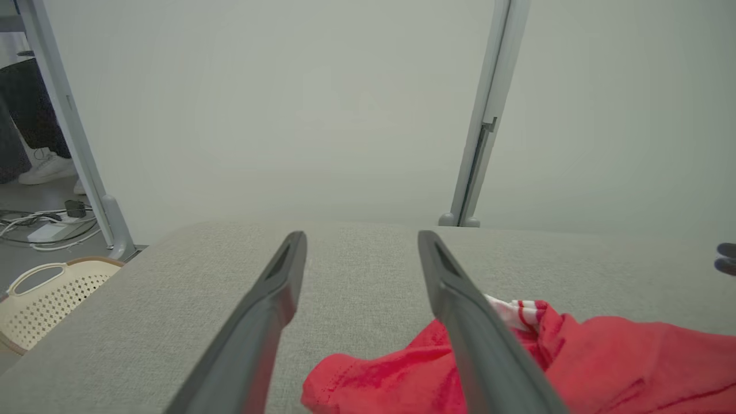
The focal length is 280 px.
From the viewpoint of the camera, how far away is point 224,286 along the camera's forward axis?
0.306 metres

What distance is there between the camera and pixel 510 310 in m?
0.228

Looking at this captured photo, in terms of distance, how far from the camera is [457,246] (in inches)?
15.86

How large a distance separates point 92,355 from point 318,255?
0.231 meters

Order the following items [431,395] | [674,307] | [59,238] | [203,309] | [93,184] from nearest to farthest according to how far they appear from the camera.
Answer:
[431,395] < [203,309] < [674,307] < [93,184] < [59,238]

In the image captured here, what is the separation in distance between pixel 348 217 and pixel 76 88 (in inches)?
28.86

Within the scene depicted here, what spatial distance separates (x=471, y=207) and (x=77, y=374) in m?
0.781

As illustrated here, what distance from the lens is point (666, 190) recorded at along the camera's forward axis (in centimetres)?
72.0

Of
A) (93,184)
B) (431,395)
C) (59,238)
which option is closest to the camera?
(431,395)

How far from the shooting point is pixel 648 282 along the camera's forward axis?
0.339 meters

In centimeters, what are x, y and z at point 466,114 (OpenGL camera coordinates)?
(23.6, 25.2, -66.7)

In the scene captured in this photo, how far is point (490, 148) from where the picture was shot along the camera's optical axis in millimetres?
692

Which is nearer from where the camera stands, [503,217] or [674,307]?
[674,307]

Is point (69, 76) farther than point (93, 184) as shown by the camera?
No

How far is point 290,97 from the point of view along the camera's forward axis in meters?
0.653

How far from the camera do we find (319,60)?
616 mm

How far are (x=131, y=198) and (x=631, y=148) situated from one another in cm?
133.8

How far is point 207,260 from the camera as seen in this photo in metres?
0.350

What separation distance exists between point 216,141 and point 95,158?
0.351m

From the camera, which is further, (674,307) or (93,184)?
(93,184)

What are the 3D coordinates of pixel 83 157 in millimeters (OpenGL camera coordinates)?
(-762, 168, -723)

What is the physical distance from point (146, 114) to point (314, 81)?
424mm

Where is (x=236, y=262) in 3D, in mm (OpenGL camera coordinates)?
(-162, -52, -347)
